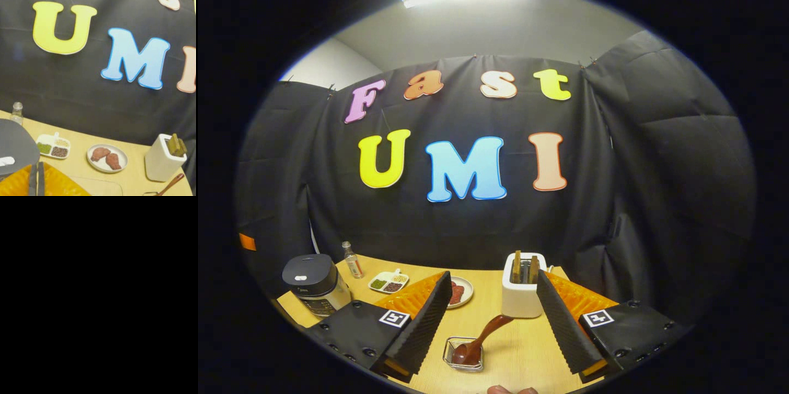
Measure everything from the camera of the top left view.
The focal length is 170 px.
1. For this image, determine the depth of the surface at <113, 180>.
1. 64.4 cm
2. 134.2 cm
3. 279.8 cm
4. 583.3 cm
1
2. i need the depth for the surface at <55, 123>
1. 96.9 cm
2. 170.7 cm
1
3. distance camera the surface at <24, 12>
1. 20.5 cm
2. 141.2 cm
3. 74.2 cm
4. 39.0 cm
3
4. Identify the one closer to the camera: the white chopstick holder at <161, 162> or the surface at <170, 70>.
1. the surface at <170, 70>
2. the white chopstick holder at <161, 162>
2
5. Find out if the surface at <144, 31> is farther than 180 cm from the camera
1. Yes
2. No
2
